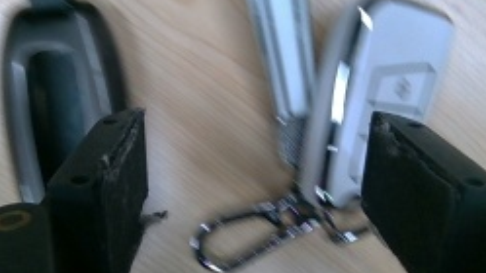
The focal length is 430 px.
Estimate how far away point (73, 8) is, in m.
0.13
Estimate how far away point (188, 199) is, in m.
0.15
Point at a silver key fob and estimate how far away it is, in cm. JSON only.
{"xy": [391, 38], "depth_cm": 12.0}
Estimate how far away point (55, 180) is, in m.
0.07
